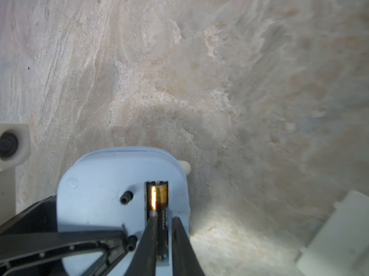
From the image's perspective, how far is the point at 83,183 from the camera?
0.097 m

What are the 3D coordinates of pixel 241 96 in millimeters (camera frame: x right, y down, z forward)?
(43, -31, 127)

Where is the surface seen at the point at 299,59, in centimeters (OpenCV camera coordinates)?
(7.6, -4.9, 11.4)

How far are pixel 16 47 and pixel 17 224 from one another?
0.420 m

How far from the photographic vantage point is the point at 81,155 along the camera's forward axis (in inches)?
8.16

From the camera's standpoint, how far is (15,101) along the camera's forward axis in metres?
0.310

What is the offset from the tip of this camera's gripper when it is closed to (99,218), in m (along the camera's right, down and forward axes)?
(-0.048, 0.001, 0.006)

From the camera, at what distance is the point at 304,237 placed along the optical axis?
11.1 centimetres

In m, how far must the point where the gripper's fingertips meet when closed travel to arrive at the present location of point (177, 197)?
0.020

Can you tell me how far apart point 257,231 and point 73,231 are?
0.432ft

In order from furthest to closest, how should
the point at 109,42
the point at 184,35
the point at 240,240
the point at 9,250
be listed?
the point at 109,42
the point at 184,35
the point at 240,240
the point at 9,250

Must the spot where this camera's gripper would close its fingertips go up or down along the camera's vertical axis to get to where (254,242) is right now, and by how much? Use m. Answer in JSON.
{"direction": "down", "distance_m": 0.022}

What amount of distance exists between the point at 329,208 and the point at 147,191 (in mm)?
115

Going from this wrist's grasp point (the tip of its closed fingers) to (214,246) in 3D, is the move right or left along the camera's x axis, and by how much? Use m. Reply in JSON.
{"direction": "right", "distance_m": 0.035}

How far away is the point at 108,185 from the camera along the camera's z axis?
100 millimetres

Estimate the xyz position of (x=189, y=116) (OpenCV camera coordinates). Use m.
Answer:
(0.004, -0.019, 0.144)

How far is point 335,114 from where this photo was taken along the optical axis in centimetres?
10.7

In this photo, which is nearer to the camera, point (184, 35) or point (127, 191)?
point (127, 191)

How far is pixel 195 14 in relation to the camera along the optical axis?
143 millimetres

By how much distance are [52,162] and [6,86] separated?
289 mm

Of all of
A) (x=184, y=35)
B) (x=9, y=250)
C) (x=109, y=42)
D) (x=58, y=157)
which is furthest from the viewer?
(x=58, y=157)

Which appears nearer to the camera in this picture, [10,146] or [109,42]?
[10,146]

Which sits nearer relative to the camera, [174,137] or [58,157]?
[174,137]

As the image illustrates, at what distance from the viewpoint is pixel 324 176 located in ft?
0.356

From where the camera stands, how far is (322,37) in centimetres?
11.0

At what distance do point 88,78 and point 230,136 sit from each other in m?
0.201

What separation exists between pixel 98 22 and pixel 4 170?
0.637 feet
